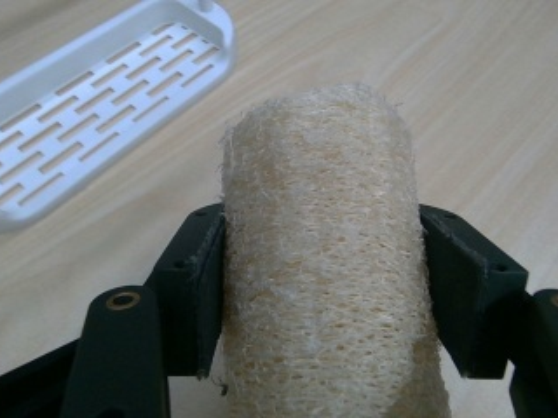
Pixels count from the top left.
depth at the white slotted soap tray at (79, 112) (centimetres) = 19
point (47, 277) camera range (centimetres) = 16
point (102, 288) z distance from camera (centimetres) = 16
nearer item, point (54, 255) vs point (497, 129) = point (54, 255)
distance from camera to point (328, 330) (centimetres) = 6
